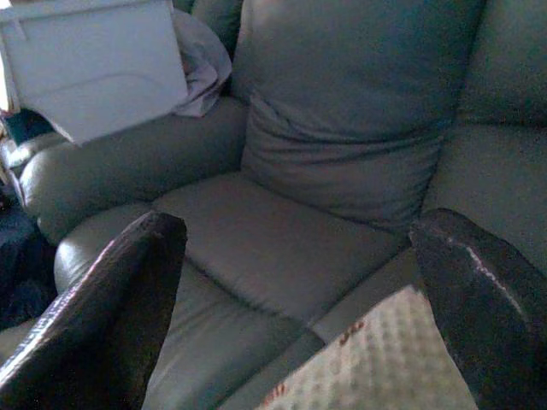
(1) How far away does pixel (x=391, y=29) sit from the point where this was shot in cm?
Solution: It's about 59.4 cm away.
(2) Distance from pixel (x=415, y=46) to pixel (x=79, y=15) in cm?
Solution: roughly 71.1 cm
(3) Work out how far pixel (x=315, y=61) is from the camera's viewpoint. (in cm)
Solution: About 69.9 cm.
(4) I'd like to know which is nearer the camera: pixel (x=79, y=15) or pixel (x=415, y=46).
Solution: Pixel (x=415, y=46) is in front.
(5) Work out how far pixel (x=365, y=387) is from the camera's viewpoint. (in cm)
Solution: Depth: 34.1 cm.
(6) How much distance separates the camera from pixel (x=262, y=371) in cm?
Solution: About 44.5 cm.
